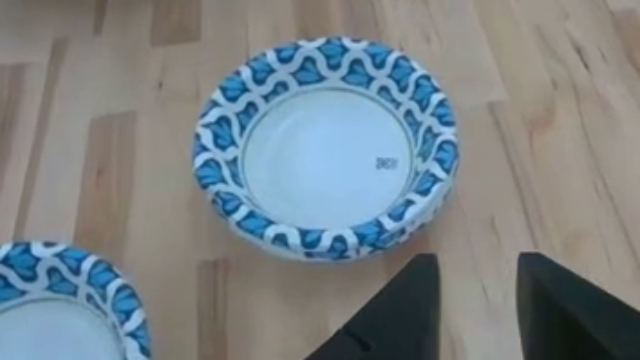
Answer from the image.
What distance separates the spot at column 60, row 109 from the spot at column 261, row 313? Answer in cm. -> 26.3 centimeters
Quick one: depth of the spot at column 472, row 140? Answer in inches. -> 18.5 inches
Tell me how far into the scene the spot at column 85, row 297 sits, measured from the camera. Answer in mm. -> 411 millimeters
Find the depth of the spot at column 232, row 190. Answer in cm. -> 40.7 centimeters
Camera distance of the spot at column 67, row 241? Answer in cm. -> 46.2 centimeters
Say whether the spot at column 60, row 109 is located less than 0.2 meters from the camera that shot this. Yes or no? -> no
